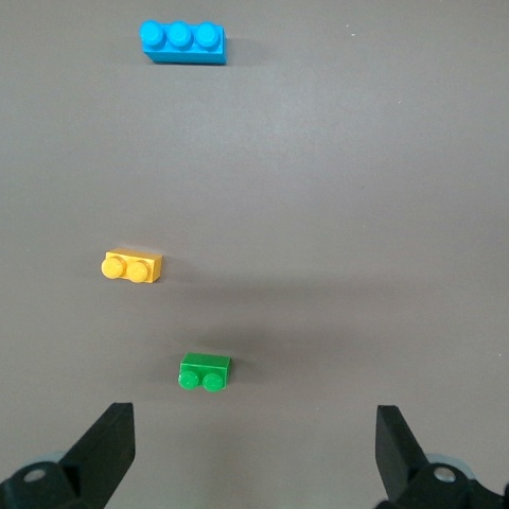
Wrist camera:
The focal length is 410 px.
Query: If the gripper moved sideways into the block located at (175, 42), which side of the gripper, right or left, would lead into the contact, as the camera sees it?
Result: left
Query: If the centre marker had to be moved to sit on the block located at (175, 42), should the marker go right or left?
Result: left
